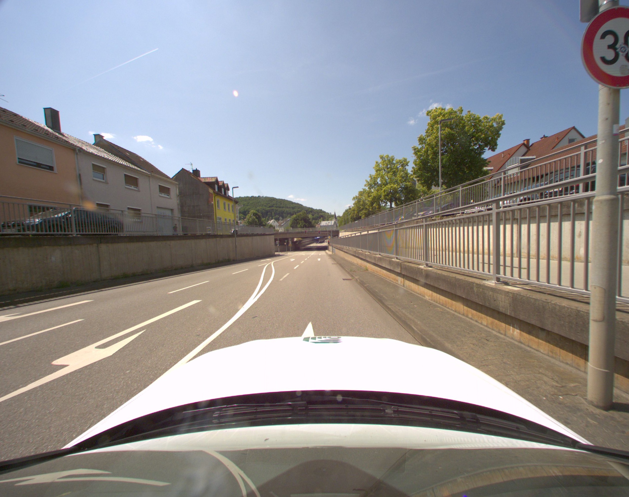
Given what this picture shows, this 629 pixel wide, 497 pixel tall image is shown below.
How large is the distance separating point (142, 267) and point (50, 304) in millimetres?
6574

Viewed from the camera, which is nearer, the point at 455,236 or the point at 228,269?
the point at 455,236

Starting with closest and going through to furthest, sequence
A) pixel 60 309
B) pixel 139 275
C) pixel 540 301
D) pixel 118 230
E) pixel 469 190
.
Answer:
pixel 540 301 < pixel 60 309 < pixel 469 190 < pixel 118 230 < pixel 139 275

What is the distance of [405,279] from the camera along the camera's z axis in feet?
24.5

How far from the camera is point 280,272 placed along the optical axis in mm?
14376

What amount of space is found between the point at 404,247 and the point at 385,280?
6.47 feet

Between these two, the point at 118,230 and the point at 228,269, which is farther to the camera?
the point at 228,269

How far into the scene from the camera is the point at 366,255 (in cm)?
1291

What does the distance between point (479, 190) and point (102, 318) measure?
12.4 meters

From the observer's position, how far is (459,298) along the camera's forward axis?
15.0 ft

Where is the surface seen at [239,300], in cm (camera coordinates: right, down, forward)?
(-238, 157, 704)

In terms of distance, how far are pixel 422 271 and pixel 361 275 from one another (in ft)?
17.2

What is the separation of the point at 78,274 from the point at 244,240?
21314mm

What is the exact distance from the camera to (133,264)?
41.1 ft

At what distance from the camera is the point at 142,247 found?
13185 millimetres

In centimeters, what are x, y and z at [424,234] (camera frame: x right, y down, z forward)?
(270, -32, 601)

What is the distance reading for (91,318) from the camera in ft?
17.4

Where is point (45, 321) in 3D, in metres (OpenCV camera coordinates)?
(-6.05, 1.62, 5.20)

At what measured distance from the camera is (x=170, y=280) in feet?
38.8

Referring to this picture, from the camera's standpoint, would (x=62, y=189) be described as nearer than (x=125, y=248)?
No

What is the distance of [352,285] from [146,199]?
974 inches

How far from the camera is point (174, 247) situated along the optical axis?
1600 cm

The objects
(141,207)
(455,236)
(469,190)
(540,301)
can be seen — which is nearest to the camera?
(540,301)
